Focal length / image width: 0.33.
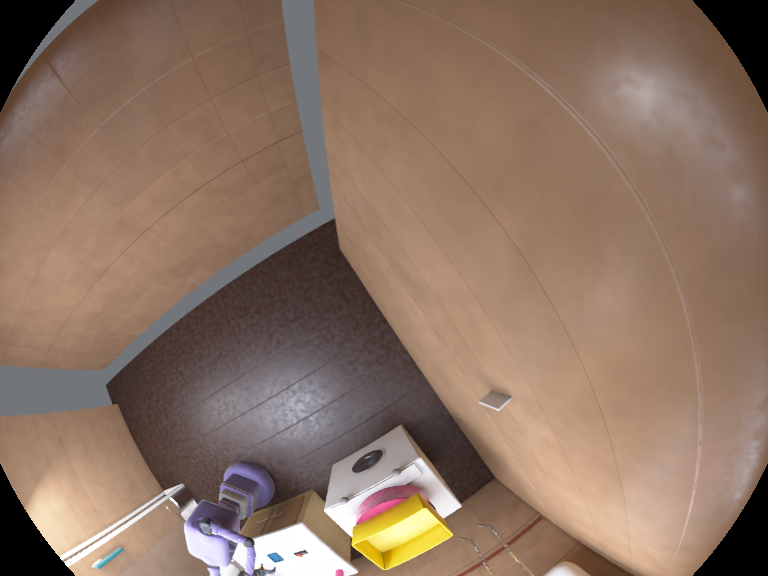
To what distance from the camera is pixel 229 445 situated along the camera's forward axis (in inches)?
80.12

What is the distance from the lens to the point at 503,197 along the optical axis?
452 millimetres

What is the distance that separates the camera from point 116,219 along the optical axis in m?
0.98

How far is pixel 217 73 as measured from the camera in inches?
30.82

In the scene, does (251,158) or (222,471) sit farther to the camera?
(222,471)

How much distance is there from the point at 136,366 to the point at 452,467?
404.1 cm

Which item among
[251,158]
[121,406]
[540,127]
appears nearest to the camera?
[540,127]

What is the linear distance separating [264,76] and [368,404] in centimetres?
277.0

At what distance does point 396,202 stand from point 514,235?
0.51 metres

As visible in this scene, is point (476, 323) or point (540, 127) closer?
point (540, 127)

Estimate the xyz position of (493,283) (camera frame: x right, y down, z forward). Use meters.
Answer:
(0.298, -0.012, 0.649)

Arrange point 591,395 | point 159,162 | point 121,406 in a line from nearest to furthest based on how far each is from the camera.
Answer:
1. point 591,395
2. point 159,162
3. point 121,406

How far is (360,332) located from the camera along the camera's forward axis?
248.5 cm

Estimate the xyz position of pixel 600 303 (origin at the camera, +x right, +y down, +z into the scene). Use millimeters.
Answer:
(400, 29, 350)

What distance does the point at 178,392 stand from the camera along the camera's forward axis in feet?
6.82

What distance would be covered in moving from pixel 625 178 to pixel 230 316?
2.95 metres

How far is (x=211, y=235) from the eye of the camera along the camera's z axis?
6.264 feet

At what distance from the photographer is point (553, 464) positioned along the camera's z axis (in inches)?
31.12

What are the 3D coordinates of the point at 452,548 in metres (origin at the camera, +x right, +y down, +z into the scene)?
(0.676, 2.569, 1.493)

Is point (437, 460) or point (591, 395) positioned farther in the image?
point (437, 460)

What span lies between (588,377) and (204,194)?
2293 millimetres

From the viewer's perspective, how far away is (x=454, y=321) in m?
1.04

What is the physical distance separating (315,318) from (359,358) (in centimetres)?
59.1
